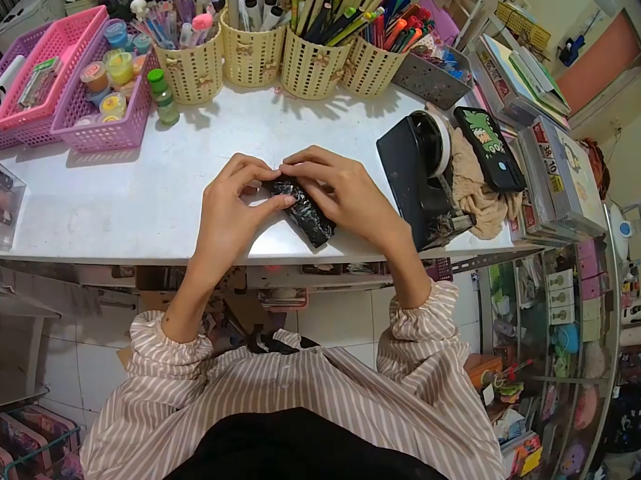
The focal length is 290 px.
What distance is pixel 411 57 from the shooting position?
0.35 meters

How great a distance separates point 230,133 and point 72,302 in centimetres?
72.5

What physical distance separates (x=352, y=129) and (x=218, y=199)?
0.723 ft

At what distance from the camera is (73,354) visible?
0.94 m

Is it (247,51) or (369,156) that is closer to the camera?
(247,51)

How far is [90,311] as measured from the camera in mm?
681

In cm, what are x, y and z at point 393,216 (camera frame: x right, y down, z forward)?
(7.6, -2.4, 28.7)

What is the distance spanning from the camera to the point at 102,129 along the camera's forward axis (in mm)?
236

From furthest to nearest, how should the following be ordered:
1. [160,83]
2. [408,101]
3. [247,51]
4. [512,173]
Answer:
1. [408,101]
2. [512,173]
3. [247,51]
4. [160,83]

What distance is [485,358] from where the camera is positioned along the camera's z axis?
61.95 inches

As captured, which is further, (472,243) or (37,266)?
(37,266)

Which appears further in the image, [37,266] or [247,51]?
[37,266]

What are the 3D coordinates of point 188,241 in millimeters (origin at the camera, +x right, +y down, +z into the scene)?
(-141, 2, 284)

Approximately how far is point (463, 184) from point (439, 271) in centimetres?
58.5

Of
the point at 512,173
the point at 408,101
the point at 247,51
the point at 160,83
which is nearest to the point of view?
the point at 160,83

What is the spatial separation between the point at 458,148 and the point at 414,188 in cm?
12.7

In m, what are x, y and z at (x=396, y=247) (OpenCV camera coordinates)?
(0.079, 0.008, 0.287)

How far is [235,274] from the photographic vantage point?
2.022ft

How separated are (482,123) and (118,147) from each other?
54.7 centimetres

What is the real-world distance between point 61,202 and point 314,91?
373 mm

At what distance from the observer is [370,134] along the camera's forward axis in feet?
1.23

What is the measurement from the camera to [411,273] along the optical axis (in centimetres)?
30.1

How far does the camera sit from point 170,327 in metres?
0.27
